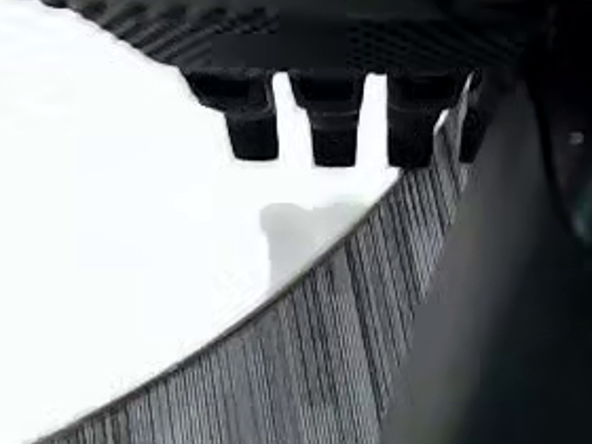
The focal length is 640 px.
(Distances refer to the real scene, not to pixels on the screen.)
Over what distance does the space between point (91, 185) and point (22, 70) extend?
0.056 meters

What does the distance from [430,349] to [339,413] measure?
2.107 feet

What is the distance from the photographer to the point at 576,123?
1.87 inches

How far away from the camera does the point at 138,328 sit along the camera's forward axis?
0.268 meters

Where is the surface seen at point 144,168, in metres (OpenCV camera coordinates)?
(-0.062, -0.022, 0.284)

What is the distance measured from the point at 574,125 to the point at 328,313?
673 millimetres

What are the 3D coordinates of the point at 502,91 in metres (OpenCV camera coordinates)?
(0.022, -0.014, 0.066)

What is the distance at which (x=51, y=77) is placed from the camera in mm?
290

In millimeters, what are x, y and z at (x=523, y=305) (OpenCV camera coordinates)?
(19, 7, 51)

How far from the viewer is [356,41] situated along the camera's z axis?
2.66 inches

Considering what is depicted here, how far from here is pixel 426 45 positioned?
0.214ft

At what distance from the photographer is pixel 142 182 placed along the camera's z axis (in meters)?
0.283

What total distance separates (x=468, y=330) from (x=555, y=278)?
0.011 m

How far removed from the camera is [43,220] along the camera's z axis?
0.911 feet

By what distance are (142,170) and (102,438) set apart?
46.8 cm

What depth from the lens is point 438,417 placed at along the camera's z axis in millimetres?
62

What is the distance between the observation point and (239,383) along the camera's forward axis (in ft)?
2.237

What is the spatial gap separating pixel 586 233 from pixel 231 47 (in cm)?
4.4
